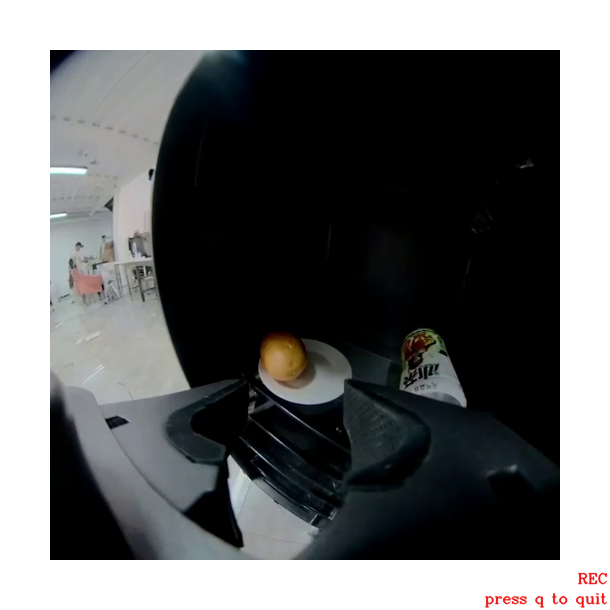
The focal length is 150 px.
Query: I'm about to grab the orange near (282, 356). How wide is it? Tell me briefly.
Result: 6.6 cm or so.
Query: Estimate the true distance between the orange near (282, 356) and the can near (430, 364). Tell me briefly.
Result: I'd say 19.4 cm.
